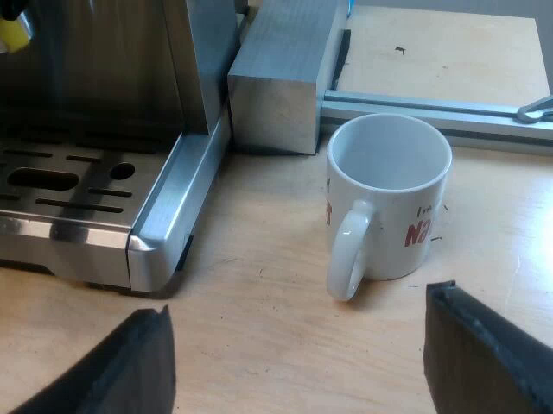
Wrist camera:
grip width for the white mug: 77 mm
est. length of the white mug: 121 mm
